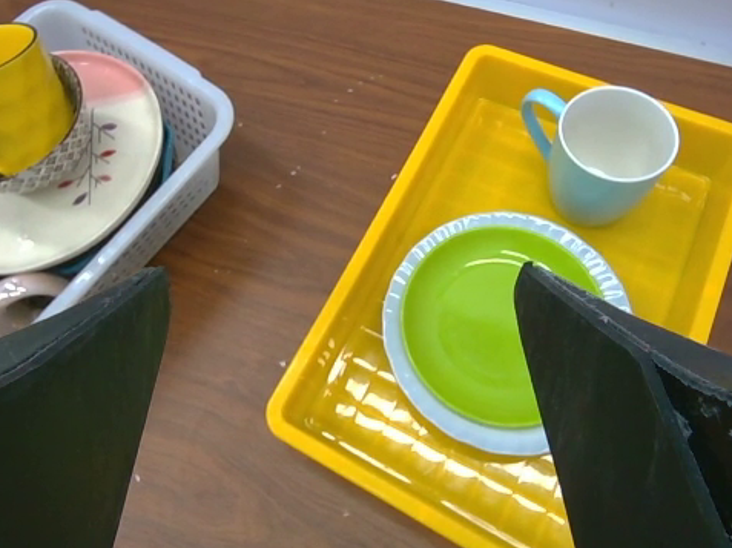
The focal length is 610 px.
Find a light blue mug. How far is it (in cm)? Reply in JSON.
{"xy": [616, 141], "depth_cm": 47.1}
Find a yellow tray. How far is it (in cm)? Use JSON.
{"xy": [339, 407], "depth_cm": 46.6}
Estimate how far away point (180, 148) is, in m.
0.588
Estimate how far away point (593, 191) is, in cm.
44.2
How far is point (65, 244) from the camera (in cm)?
44.1
